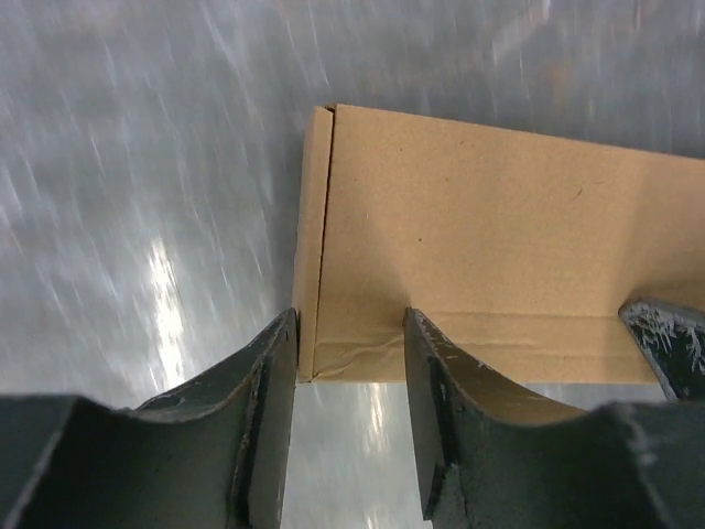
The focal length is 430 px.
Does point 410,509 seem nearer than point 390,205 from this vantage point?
No

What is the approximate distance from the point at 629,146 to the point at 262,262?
0.182 metres

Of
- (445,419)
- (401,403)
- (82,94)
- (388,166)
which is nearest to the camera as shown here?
(445,419)

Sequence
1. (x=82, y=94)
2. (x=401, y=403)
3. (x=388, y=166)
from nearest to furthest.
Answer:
(x=388, y=166) → (x=82, y=94) → (x=401, y=403)

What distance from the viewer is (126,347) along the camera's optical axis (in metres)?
0.180

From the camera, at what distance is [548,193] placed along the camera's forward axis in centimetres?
15.2

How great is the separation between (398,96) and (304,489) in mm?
188

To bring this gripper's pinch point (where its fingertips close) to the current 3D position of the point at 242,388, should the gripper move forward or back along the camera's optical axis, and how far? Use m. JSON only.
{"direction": "back", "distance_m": 0.067}

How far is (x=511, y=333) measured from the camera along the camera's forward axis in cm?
15.9

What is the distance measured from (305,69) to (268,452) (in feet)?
0.465

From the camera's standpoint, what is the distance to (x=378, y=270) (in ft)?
0.472

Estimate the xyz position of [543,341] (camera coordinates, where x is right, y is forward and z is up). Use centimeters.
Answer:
(7.0, 16.3, -2.9)

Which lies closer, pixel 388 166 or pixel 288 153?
pixel 388 166

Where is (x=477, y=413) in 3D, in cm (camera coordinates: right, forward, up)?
(1.8, 6.6, -2.3)

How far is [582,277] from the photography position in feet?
0.531

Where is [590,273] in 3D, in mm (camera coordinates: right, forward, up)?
(88, 162, -3)

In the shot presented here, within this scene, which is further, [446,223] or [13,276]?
[13,276]

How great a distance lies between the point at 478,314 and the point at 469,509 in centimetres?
8.8

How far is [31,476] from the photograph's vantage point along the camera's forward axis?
0.033m

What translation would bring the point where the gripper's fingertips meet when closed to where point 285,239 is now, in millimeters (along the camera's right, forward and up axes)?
(-29, 35, 30)

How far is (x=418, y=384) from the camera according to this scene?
0.415 feet

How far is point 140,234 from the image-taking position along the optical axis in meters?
0.173

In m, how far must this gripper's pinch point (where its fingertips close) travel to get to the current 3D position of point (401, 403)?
0.081

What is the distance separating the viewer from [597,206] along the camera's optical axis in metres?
0.158

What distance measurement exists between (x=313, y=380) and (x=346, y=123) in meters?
0.086

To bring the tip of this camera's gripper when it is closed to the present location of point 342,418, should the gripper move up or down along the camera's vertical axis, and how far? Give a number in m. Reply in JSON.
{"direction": "down", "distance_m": 0.053}

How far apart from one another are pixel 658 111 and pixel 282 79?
0.178 metres
